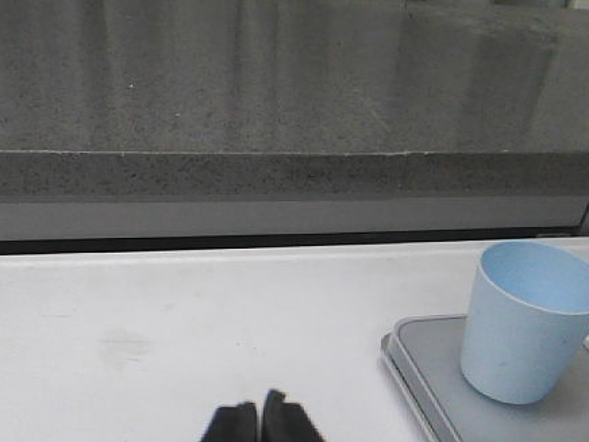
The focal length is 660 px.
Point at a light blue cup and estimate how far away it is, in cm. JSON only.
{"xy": [528, 358], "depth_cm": 38.6}
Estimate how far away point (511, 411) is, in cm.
41.0
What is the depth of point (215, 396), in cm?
45.6
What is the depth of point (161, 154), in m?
0.538
